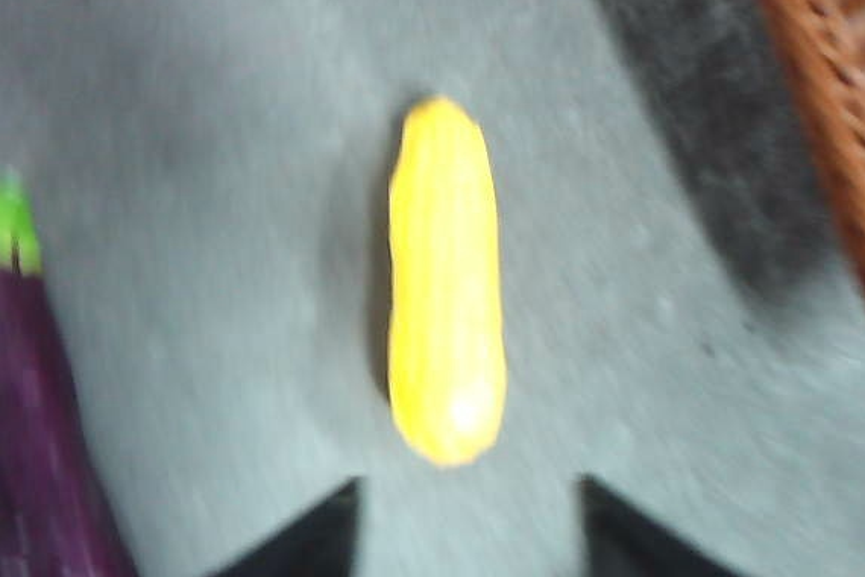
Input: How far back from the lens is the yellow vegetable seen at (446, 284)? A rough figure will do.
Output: 10 in
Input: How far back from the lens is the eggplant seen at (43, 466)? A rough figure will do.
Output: 9 in
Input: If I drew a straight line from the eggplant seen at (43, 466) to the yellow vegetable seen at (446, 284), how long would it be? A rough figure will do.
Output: 6 in
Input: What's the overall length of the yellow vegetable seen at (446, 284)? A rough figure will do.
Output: 6 in
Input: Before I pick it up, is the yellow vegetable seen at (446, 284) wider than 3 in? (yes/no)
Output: no
